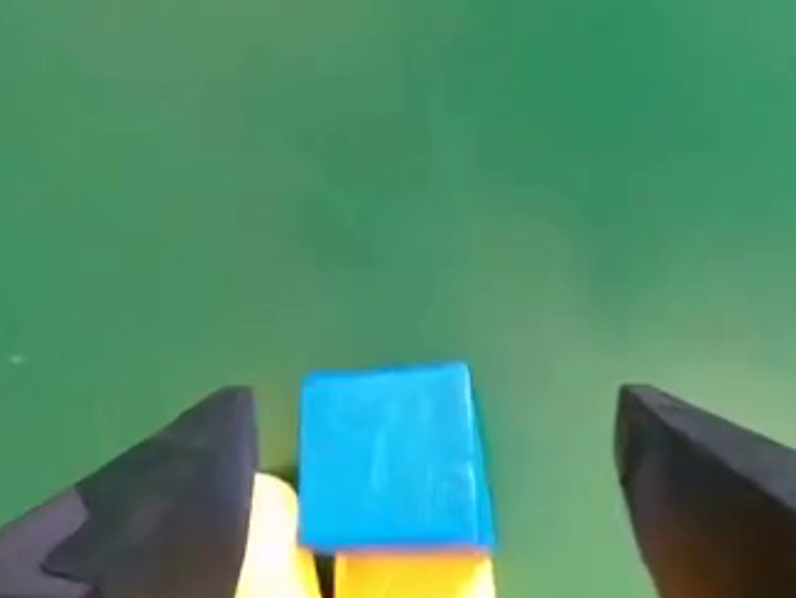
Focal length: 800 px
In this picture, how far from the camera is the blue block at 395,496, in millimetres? Somewhere near 131 millimetres.
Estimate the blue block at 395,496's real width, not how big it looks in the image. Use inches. Just about 1.2 inches.
